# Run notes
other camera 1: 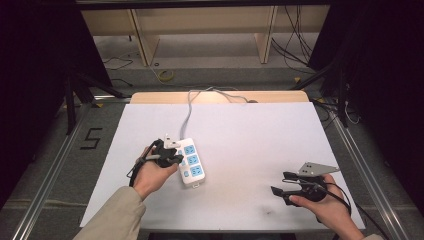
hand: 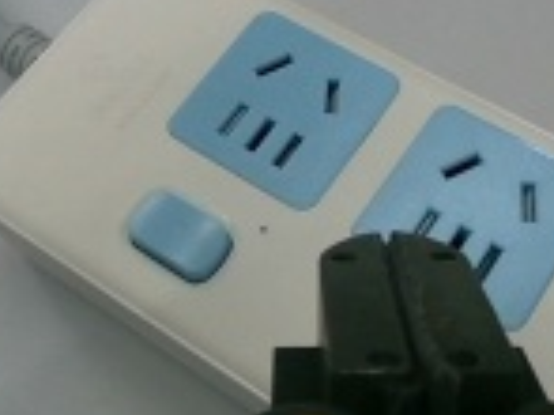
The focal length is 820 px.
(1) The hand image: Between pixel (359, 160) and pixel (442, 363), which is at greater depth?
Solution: Pixel (359, 160).
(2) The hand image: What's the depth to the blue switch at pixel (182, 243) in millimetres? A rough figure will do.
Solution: About 147 millimeters.
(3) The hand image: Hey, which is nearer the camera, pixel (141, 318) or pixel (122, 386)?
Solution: Pixel (141, 318).
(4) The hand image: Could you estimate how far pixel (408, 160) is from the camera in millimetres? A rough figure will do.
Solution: About 151 millimeters.
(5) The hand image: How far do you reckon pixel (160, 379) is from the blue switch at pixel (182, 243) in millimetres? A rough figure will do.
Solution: About 37 millimeters.
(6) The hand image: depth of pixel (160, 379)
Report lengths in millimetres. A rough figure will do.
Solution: About 168 millimeters.
